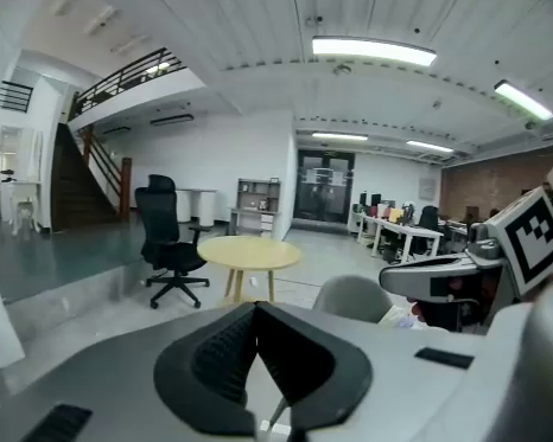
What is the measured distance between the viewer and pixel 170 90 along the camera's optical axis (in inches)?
88.64

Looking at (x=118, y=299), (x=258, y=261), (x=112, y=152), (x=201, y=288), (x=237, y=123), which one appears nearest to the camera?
(x=258, y=261)

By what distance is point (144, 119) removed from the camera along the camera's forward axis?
11.072ft

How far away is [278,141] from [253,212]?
1496mm

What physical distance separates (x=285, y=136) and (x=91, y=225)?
3926mm

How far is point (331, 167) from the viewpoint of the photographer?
5375 mm

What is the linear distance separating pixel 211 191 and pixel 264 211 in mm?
1099

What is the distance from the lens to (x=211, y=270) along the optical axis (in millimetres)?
2150

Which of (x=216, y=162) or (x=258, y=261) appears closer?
(x=258, y=261)

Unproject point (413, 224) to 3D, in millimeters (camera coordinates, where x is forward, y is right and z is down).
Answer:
(2756, 2350, 80)

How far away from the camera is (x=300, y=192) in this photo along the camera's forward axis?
5.62 m

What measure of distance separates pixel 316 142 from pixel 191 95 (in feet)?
11.74

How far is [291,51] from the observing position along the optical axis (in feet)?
5.66

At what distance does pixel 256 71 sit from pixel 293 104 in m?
1.27

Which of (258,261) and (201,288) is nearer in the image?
(258,261)

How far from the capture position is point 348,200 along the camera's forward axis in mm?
5404

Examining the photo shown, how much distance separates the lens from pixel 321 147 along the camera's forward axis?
4.96 meters

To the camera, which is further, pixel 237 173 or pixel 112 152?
pixel 112 152

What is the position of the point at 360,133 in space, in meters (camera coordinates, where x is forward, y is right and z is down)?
(3.701, 1.943, -1.958)

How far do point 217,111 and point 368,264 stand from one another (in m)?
4.33

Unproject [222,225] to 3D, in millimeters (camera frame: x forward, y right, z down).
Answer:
(3632, -1124, 107)

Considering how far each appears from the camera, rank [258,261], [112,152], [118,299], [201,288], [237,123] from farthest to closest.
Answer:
[112,152]
[237,123]
[201,288]
[118,299]
[258,261]

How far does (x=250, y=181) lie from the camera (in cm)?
350.2
